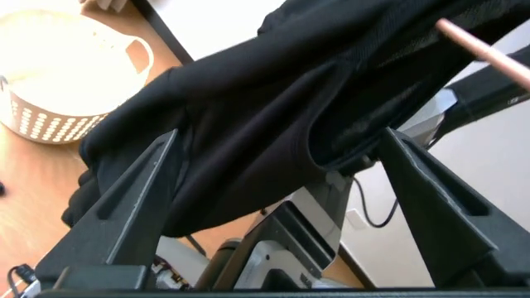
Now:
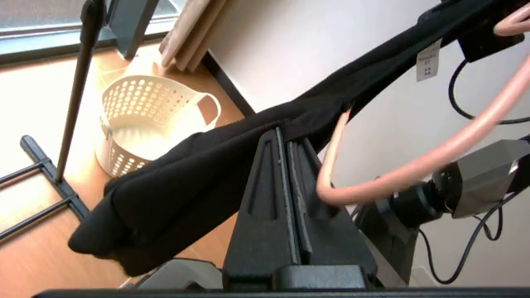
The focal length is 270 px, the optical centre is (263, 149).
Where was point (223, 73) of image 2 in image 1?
[156, 15]
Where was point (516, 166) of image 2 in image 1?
[442, 117]
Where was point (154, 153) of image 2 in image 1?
[76, 107]
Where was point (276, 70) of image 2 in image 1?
[216, 14]
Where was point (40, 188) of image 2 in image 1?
out of view
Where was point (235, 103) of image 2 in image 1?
[172, 51]
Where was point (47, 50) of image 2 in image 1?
out of view
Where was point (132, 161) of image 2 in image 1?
[43, 116]
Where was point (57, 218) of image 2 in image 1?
out of view
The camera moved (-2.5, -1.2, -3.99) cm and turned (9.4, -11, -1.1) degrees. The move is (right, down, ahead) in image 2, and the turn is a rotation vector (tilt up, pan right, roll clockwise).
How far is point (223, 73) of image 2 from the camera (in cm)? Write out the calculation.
In image 1: (156, 15)
Lens distortion: small
Without the rotation = (156, 15) rotated by (-9.4, 11, 1.1) degrees = (219, 71)
Shift in x = 219 - 223 = -4 px, too small to triangulate
Depth by eye ≈ 173.4 cm
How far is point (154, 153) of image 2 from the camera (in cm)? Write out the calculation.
In image 1: (76, 107)
Lens distortion: small
Without the rotation = (76, 107) rotated by (-9.4, 11, 1.1) degrees = (146, 151)
Shift in x = 146 - 154 = -8 px, too small to triangulate
Depth by eye ≈ 124.5 cm
